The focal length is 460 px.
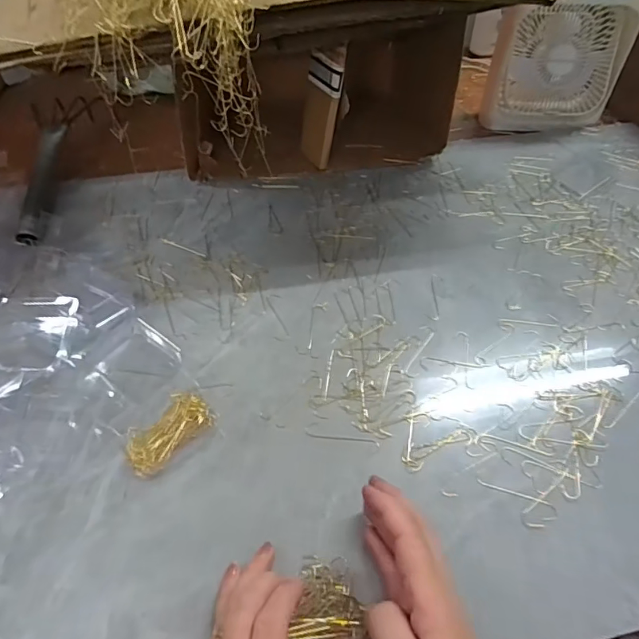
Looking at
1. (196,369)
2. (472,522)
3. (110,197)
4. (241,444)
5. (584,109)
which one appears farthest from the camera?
(584,109)

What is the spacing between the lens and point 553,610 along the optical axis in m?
0.32

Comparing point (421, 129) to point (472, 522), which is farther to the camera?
point (421, 129)

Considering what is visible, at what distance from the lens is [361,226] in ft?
1.86

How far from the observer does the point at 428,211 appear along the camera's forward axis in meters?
0.59

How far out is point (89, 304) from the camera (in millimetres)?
489

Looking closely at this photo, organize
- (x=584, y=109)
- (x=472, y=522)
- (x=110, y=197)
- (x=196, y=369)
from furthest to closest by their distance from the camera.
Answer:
(x=584, y=109), (x=110, y=197), (x=196, y=369), (x=472, y=522)

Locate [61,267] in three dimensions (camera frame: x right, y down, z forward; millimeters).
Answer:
(-286, -60, 527)

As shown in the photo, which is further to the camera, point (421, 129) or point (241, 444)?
point (421, 129)

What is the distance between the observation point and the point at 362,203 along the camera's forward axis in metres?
0.60

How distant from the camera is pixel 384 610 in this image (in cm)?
27.2

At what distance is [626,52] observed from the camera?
2.107ft

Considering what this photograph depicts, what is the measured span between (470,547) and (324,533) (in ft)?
0.36

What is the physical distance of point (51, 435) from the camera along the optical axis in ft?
1.35

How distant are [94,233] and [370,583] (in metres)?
0.48

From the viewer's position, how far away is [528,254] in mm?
532

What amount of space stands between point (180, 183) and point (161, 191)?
0.094 feet

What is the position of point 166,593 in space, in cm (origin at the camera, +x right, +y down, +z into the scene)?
(-10.6, 18.9, 33.8)

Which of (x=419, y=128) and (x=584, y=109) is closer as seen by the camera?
(x=419, y=128)

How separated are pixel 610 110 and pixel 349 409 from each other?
746 millimetres

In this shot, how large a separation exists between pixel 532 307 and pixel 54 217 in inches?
22.64

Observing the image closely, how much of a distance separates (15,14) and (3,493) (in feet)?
1.35

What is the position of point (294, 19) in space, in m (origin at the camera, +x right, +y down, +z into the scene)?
(-0.022, -0.263, 0.390)
